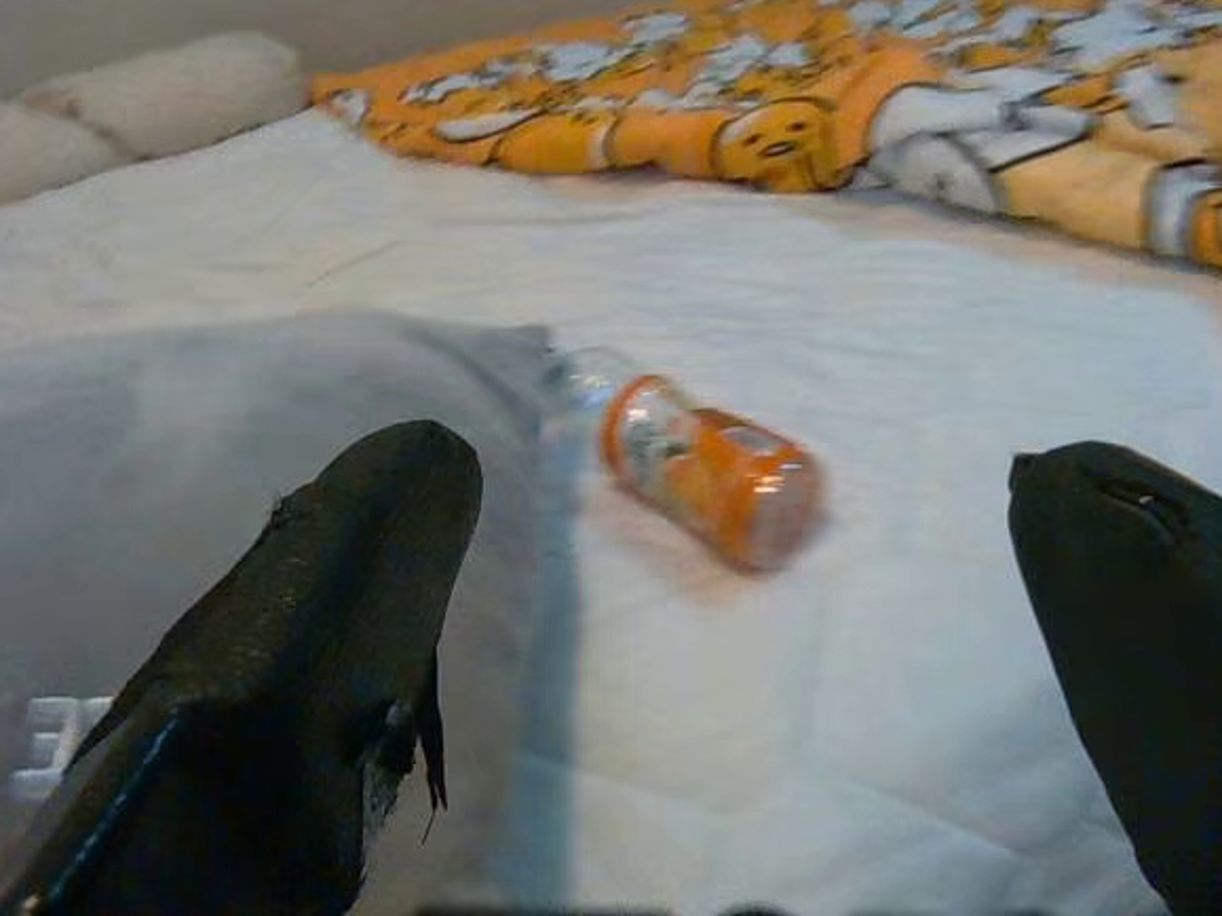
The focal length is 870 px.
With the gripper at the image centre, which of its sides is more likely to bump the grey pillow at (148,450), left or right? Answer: left
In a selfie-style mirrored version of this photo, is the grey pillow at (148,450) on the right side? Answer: yes
